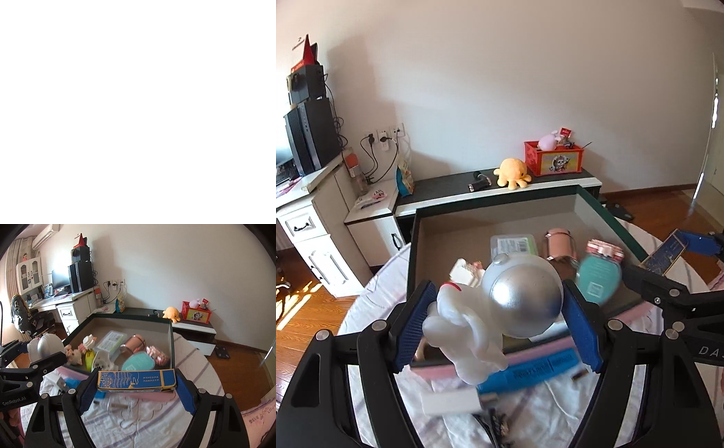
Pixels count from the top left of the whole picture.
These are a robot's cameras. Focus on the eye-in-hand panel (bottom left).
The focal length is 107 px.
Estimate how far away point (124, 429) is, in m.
0.14
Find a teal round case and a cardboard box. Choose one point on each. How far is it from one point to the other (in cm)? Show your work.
Teal round case: pixel (138, 363), depth ≈ 20.9 cm
Cardboard box: pixel (170, 344), depth ≈ 23.7 cm
Offset across the image ≈ 8.5 cm
Depth offset = 23.7 - 20.9 = 2.8 cm
Straight-line distance = sqrt(offset across the image^2 + depth offset^2) = sqrt(8.5^2 + 2.8^2) = 8.9 cm
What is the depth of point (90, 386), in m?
0.08
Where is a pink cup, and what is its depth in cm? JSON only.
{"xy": [133, 345], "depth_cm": 24.2}
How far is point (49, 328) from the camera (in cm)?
137.5
